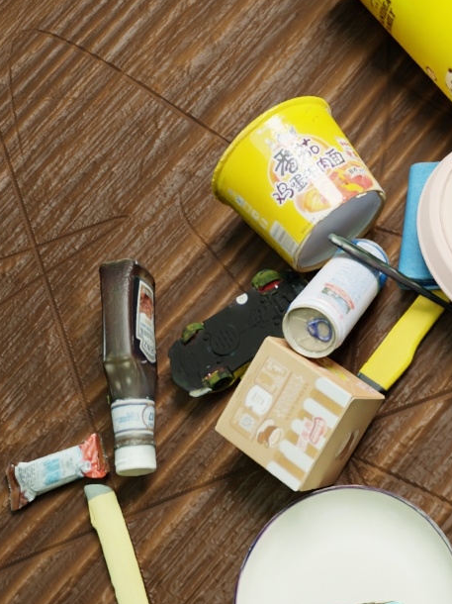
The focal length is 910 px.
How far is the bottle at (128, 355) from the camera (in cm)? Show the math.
Edges: (126, 259), (134, 476)
True span ≈ 20.0 cm
Span in pixels = sqrt((134 - 126)^2 + (476 - 259)^2) = 217 px
Depth = focal length * true span / span in pixels = 910 * 20.0 / 217 = 83.9 cm
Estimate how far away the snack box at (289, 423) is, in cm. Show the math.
Edges: (240, 379), (355, 448)
True span ≈ 11.5 cm
Span in pixels = sqrt((355 - 240)^2 + (448 - 379)^2) = 134 px
Depth = focal length * true span / span in pixels = 910 * 11.5 / 134 = 78.1 cm
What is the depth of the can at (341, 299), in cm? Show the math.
Edges: (381, 247), (293, 349)
True span ≈ 11.7 cm
Span in pixels = sqrt((381 - 293)^2 + (349 - 247)^2) = 135 px
Depth = focal length * true span / span in pixels = 910 * 11.7 / 135 = 78.9 cm
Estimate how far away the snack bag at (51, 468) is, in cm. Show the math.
Edges: (10, 489), (104, 453)
True span ≈ 9.4 cm
Span in pixels = sqrt((104 - 10)^2 + (489 - 453)^2) = 101 px
Depth = focal length * true span / span in pixels = 910 * 9.4 / 101 = 84.7 cm
